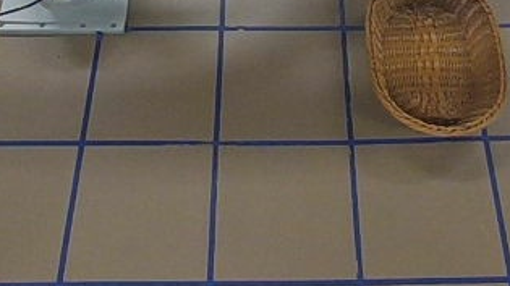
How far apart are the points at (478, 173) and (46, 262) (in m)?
0.735
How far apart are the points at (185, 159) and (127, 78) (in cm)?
20.2
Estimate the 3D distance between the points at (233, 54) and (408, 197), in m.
0.418
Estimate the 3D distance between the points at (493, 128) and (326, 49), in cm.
33.6
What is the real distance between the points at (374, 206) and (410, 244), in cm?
8.3
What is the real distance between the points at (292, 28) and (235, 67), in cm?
14.0
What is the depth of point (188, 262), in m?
0.964
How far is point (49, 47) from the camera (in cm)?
116.2
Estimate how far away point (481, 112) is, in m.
1.024
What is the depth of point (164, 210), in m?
1.005
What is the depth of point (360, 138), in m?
1.065
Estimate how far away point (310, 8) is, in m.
1.210
